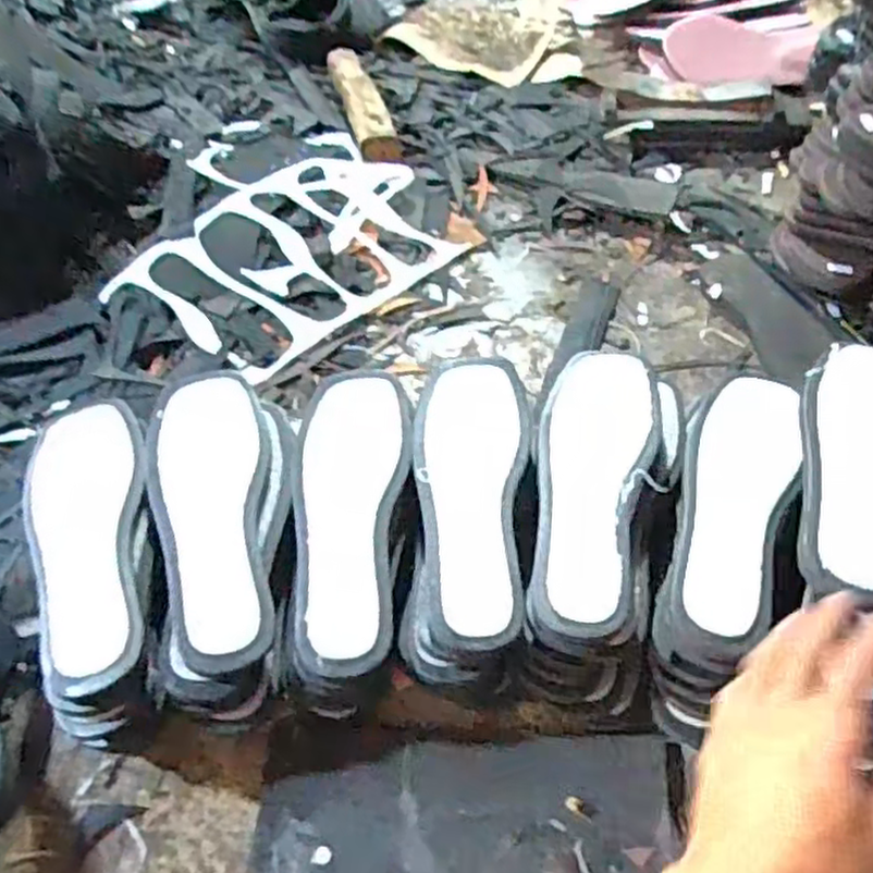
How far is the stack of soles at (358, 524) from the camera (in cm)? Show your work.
Edges: (358, 372), (344, 717)
True span ≈ 26.9 cm
Span in pixels = √((358 - 344)² + (717 - 372)²) = 345 px
Focal length ≈ 790 px
Depth = focal length · true span / span in pixels = 790 · 26.9 / 345 = 61.6 cm
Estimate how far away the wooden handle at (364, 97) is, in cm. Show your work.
Edges: (341, 47), (386, 162)
True span ≈ 16.9 cm
Span in pixels = √((386 - 341)² + (162 - 47)²) = 123 px
Depth = focal length · true span / span in pixels = 790 · 16.9 / 123 = 108.5 cm
